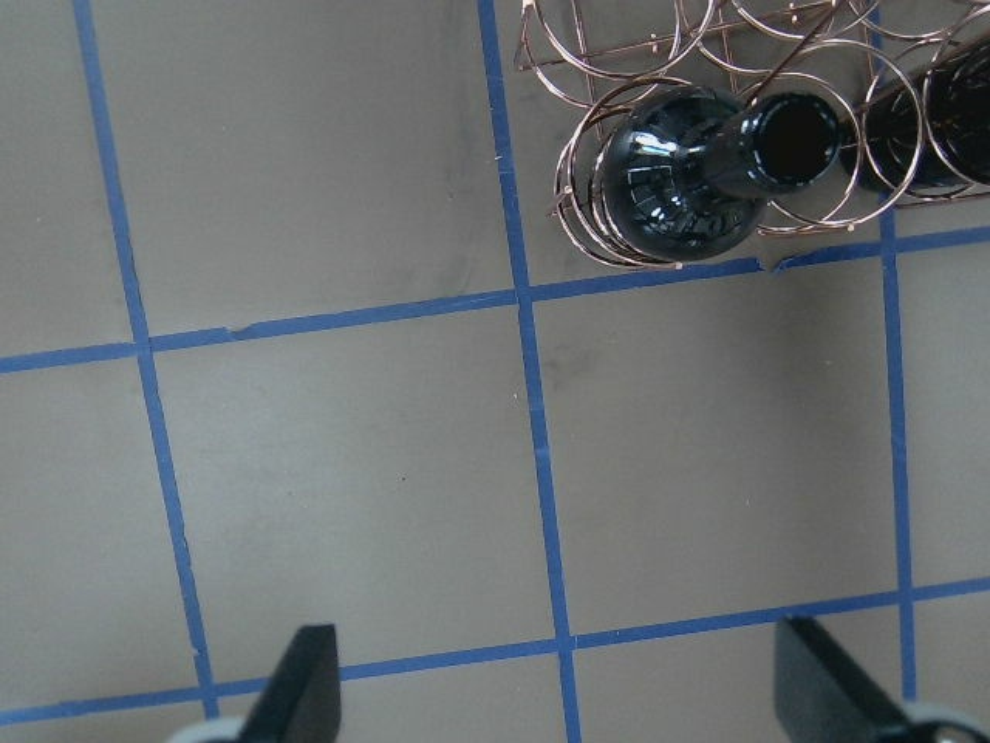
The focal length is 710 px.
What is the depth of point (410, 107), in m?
0.440
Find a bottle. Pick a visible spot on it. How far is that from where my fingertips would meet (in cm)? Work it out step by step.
Where the fingertips would meet: at (552, 635), depth ≈ 16.0 cm
Bottle: at (689, 171), depth ≈ 26.8 cm
Ahead = object depth - fingertip depth = 26.8 - 16.0 = 10.8 cm
Right of the fingertips ≈ 5.8 cm
Down from the fingertips ≈ -13.3 cm
Distance = √(ahead² + right² + down²) = √(10.8² + 5.8² + (-13.3)²) = 18.1 cm
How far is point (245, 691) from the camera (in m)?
0.489
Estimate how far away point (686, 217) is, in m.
0.284
